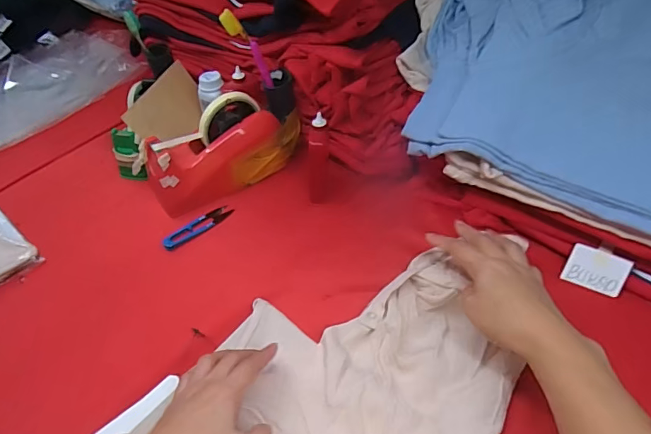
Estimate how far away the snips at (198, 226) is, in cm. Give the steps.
Edges: (163, 247), (228, 208)
True size ≈ 9.9 cm
Apparent size = √((228 − 163)² + (247 − 208)²) = 76 px
Focal length ≈ 440 px
Distance = focal length × true size / apparent size = 440 × 9.9 / 76 = 57.3 cm
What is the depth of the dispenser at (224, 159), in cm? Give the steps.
Edges: (148, 176), (299, 138)
True size ≈ 21.0 cm
Apparent size = √((299 − 148)² + (176 − 138)²) = 156 px
Distance = focal length × true size / apparent size = 440 × 21.0 / 156 = 59.2 cm
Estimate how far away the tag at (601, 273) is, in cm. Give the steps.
Edges: (567, 258), (626, 280)
True size ≈ 6.7 cm
Apparent size = √((626 − 567)² + (280 − 258)²) = 63 px
Distance = focal length × true size / apparent size = 440 × 6.7 / 63 = 46.8 cm
